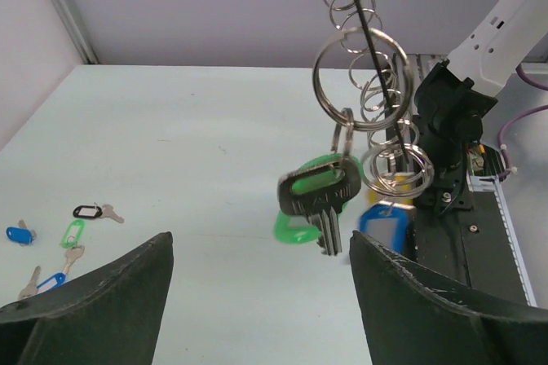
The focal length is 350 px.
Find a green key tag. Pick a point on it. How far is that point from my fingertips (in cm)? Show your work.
Where the fingertips would meet: at (261, 241), depth ≈ 14.9 cm
Green key tag: at (73, 231), depth ≈ 52.0 cm
Ahead = object depth − fingertip depth = 52.0 − 14.9 = 37.1 cm
Right of the fingertips ≈ -28.4 cm
Down from the fingertips ≈ 3.4 cm
Distance = √(ahead² + right² + down²) = √(37.1² + (-28.4)² + 3.4²) = 46.8 cm
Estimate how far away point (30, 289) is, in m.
0.462
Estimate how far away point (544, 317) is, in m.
0.062
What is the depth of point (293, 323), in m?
0.412
